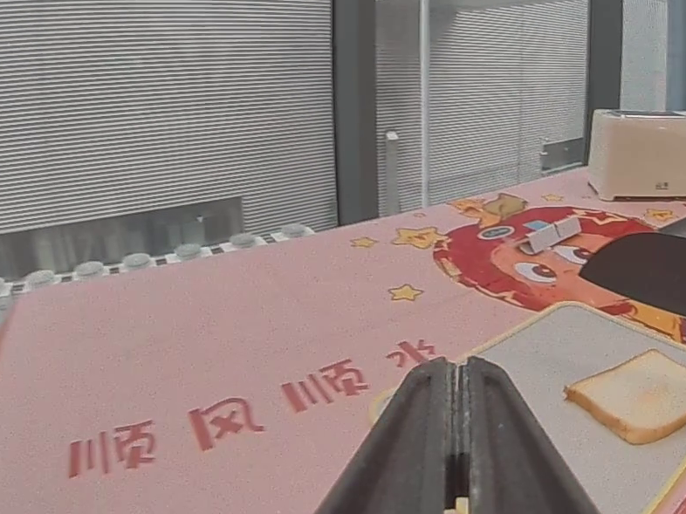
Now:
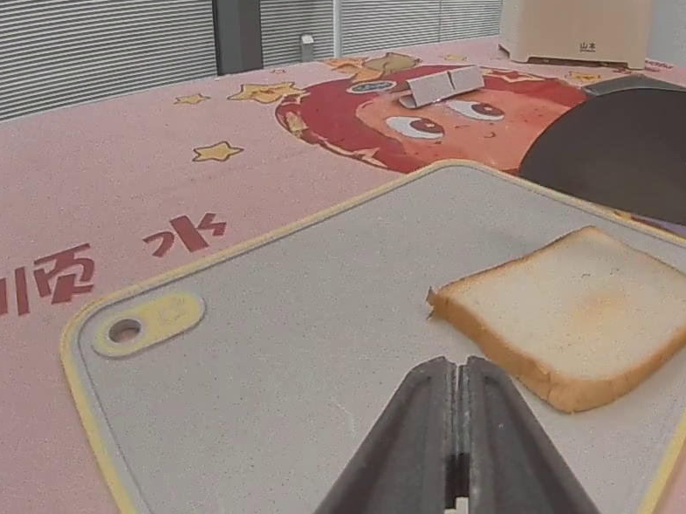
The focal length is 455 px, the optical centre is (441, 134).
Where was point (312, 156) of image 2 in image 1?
[471, 297]
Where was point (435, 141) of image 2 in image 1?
[552, 284]
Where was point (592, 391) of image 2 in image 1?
[646, 434]
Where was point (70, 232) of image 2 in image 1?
[334, 349]
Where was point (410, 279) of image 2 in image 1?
[553, 380]
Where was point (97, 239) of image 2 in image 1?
[354, 355]
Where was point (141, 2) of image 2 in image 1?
[274, 126]
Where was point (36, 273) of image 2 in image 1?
[324, 377]
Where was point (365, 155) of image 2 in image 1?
[506, 297]
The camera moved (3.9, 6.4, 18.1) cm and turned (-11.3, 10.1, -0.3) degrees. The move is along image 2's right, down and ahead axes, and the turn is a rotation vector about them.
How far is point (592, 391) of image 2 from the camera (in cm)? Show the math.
In image 1: (646, 434)
Lens distortion: too large to triangulate
Estimated depth ≈ 13.2 cm
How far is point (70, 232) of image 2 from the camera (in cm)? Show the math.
In image 1: (334, 349)
Lens distortion: too large to triangulate
Estimated depth ≈ 20.2 cm
